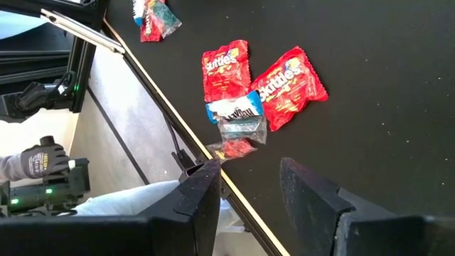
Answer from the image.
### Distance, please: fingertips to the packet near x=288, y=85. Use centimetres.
17.5

